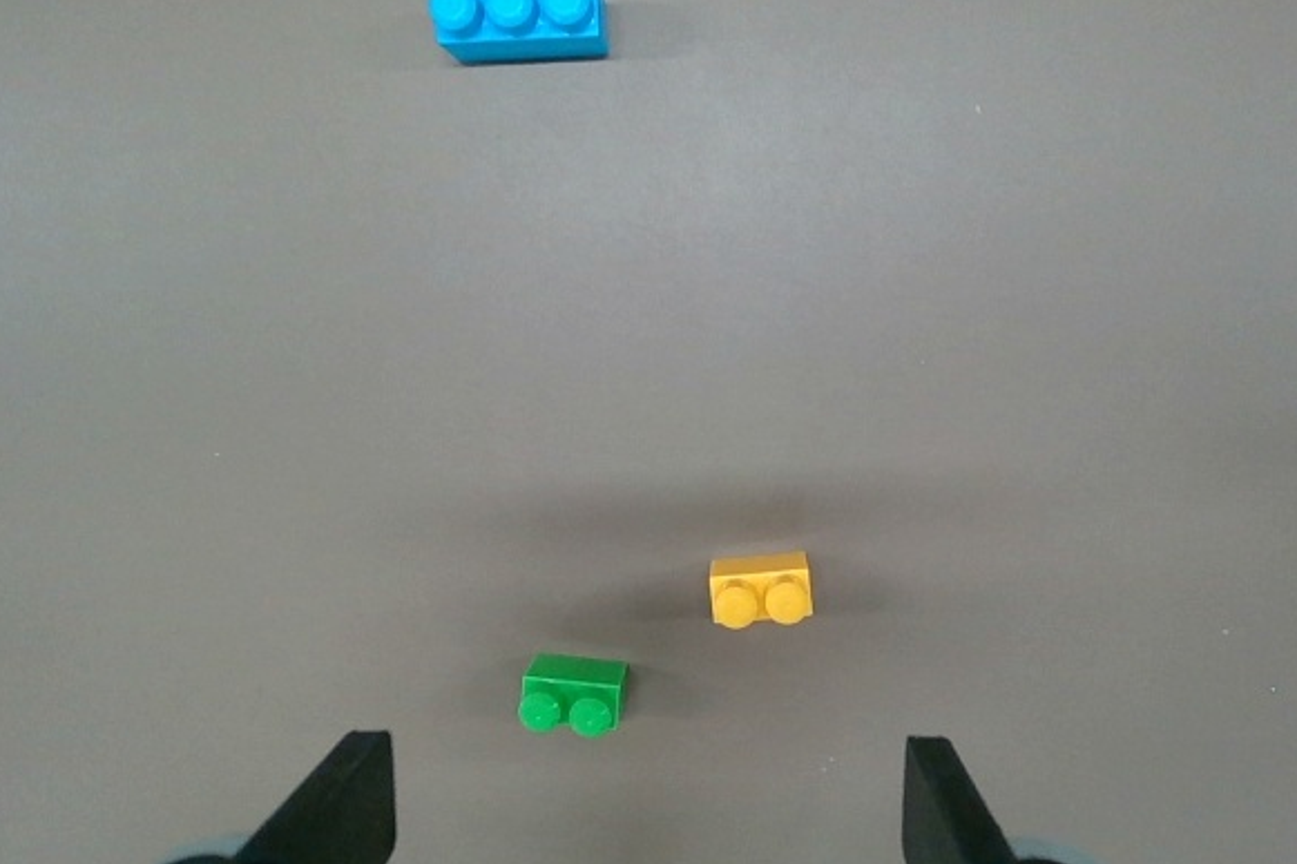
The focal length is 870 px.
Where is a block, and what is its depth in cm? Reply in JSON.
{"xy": [501, 21], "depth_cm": 47.5}
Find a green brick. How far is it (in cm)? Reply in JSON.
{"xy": [579, 690], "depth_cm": 53.1}
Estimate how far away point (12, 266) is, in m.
0.545
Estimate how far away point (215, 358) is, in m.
0.553
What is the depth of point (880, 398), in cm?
54.9
